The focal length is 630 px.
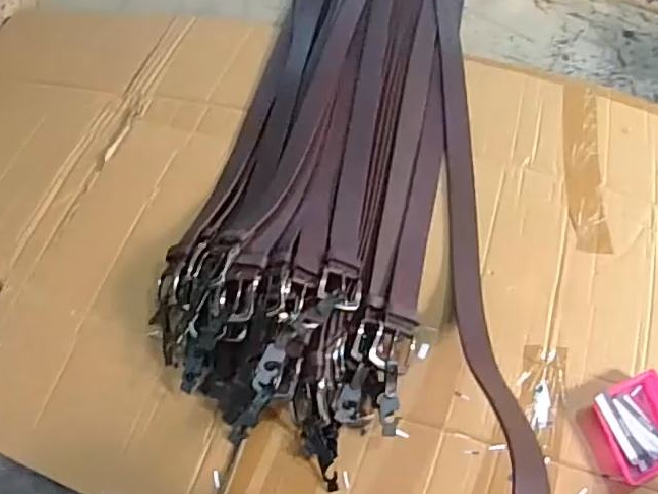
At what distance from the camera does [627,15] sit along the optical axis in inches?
39.84

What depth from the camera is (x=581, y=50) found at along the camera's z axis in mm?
955

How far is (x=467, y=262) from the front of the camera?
73.1 centimetres

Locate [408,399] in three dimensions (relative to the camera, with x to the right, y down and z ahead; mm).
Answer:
(87, 160, 653)

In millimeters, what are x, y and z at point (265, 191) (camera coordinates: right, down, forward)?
(-77, -68, 767)

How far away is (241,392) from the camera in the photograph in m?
0.655

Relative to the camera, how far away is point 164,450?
2.094ft

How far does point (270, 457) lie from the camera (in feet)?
2.038

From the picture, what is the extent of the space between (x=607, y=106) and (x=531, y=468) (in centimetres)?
63.3

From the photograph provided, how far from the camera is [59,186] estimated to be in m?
0.847

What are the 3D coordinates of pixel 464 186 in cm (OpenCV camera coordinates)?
(17.4, -7.9, 79.3)

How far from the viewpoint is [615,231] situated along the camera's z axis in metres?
0.742

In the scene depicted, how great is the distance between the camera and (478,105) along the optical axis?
2.851 ft

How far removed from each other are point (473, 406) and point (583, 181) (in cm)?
35.1

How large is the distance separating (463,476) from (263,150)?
1.571ft
